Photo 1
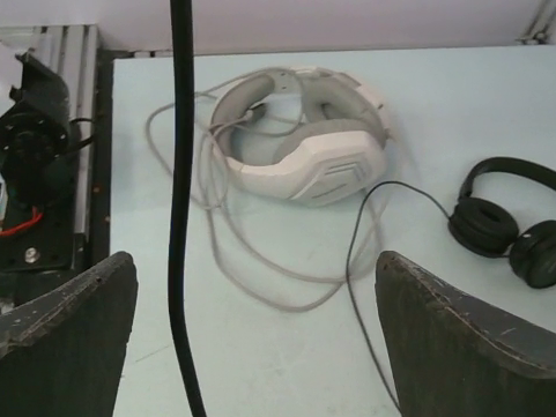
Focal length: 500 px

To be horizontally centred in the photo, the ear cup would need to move left.
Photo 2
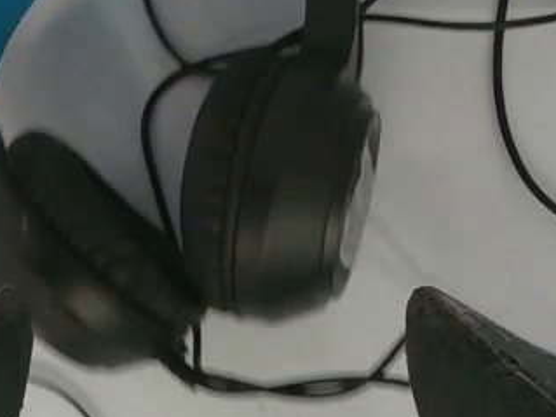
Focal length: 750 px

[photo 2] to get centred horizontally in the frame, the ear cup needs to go right.
